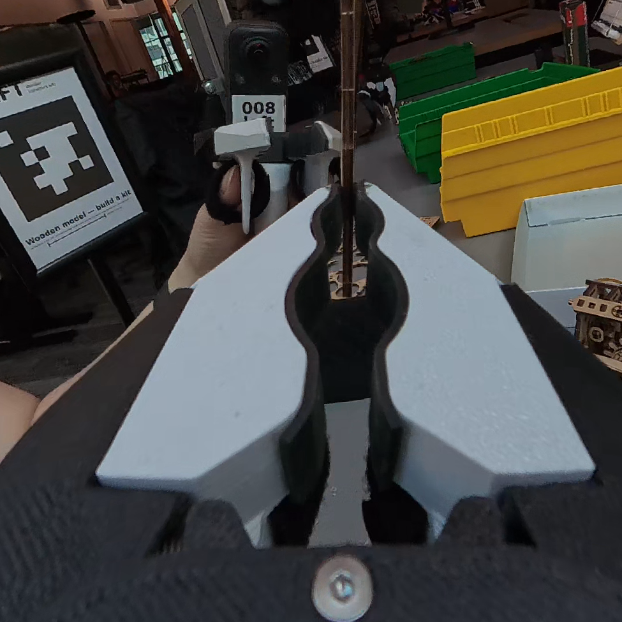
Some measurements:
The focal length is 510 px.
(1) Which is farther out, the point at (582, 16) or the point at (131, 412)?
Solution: point at (582, 16)
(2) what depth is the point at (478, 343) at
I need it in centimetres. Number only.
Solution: 8.3
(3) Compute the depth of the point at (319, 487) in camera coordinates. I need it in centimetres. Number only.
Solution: 34.1
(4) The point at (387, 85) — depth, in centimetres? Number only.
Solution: 135.6
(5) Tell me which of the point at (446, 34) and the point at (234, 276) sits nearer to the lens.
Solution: point at (234, 276)
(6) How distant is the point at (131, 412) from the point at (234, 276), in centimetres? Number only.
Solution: 3.2
